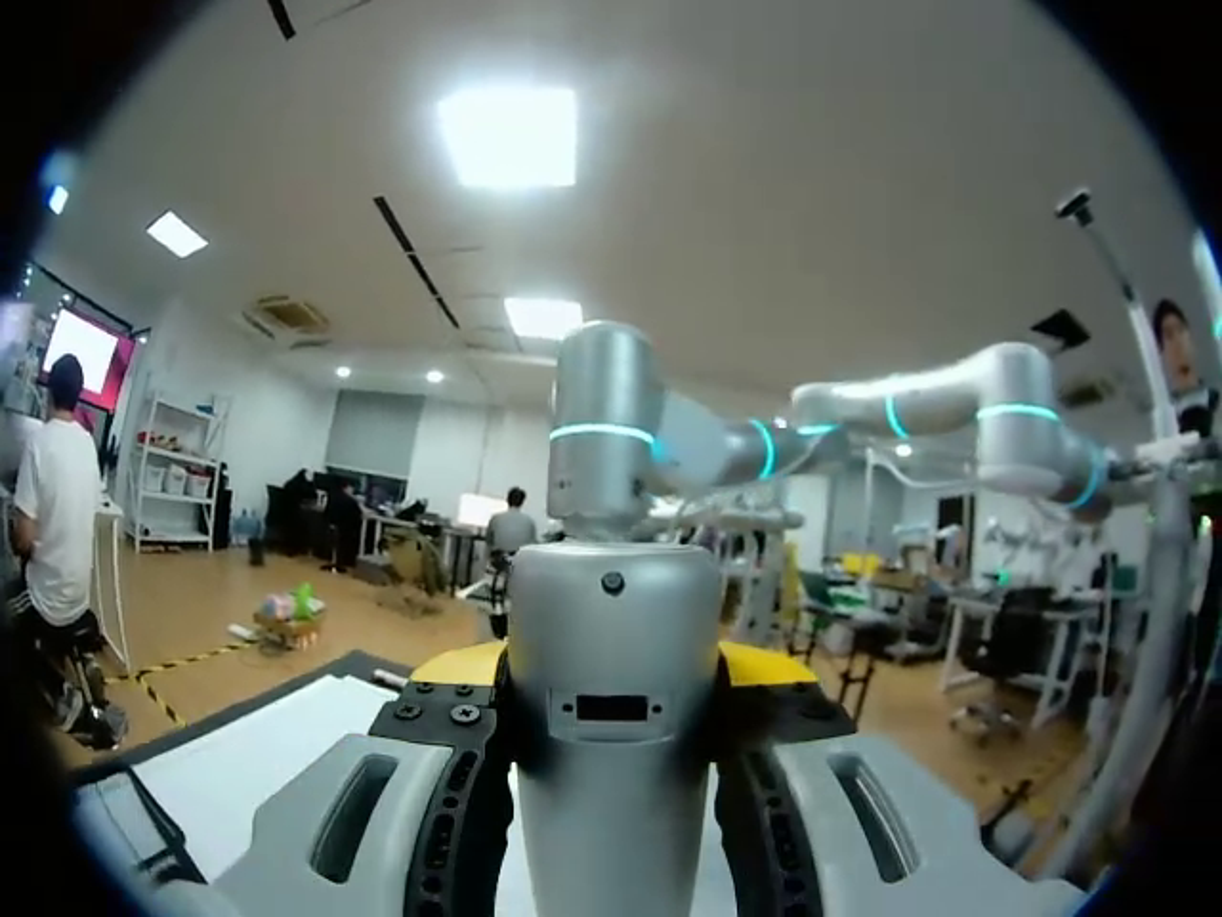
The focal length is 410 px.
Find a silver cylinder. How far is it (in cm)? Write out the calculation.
Position in the image: (608, 386)
Opposite edges: (555, 426), (654, 434)
Size in pixels = sqrt((654 - 555)**2 + (434 - 426)**2) = 99 px
Physical size ~ 9.0 cm
Depth = focal length * physical size / size in pixels = 410 * 9.0 / 99 = 37.3 cm
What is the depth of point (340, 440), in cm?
462.4
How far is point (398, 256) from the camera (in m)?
2.202
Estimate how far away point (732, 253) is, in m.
2.041
